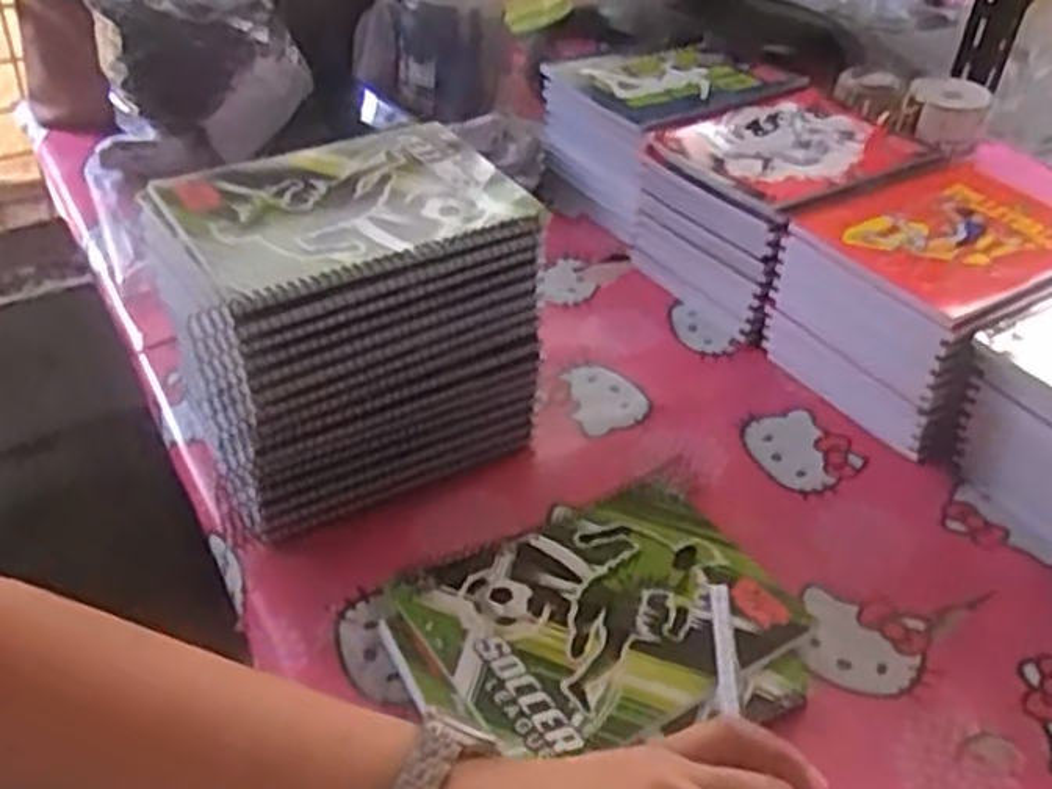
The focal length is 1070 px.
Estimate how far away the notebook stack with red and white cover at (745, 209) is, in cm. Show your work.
Opposite edges: (843, 105), (663, 288)
Actual span ≈ 21.9 cm
Apparent span = sqrt((843 - 663)^2 + (288 - 105)^2) = 257 px
Depth = focal length * actual span / apparent span = 1070 * 21.9 / 257 = 91.2 cm
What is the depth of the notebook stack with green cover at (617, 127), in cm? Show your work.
Opposite edges: (542, 84), (807, 84)
Actual span ≈ 25.1 cm
Apparent span = 807 - 542 = 265 px
Depth = focal length * actual span / apparent span = 1070 * 25.1 / 265 = 101.3 cm
